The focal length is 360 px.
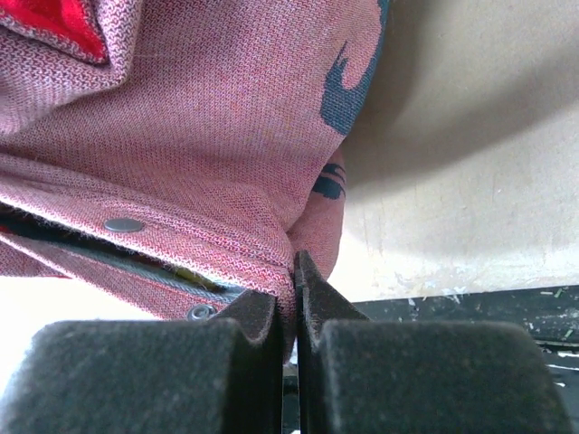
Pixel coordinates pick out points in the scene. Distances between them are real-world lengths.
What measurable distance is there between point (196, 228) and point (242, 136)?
0.054 m

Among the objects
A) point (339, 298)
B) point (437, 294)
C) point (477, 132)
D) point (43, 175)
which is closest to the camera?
point (339, 298)

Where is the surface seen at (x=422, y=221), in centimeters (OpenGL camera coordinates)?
(10.8, 0.0, -30.1)

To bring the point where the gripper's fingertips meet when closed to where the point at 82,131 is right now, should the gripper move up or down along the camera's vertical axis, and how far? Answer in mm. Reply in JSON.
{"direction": "up", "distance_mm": 49}

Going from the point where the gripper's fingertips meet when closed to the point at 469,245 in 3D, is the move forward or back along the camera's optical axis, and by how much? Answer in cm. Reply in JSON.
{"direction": "forward", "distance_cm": 11.4}

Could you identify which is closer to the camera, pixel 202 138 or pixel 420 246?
pixel 202 138

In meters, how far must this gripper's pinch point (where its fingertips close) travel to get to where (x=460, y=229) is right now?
0.173

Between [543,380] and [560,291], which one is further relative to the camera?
[560,291]

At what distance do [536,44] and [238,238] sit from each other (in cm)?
20.3

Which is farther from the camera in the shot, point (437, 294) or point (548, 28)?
point (437, 294)

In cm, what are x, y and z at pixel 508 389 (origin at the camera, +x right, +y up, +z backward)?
(1.9, -1.5, -3.1)

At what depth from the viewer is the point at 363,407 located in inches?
1.28

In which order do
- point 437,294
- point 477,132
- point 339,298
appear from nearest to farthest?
point 339,298, point 477,132, point 437,294

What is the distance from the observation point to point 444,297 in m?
0.295

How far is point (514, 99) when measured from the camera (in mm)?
213

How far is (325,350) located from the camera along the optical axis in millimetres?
41

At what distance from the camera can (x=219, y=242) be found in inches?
4.45

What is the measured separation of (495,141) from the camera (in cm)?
23.0

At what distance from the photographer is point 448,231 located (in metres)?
0.279

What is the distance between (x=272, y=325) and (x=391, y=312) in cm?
31.0

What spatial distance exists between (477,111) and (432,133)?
4.0 centimetres

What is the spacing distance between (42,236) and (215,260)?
68mm

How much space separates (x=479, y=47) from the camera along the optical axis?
0.744ft

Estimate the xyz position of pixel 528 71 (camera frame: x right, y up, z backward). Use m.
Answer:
(0.135, 0.087, -0.203)

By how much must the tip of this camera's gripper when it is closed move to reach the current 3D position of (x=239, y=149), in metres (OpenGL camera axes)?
(-0.023, 0.047, -0.003)

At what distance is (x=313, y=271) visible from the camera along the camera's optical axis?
118 mm

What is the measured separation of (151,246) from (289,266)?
4.4 cm
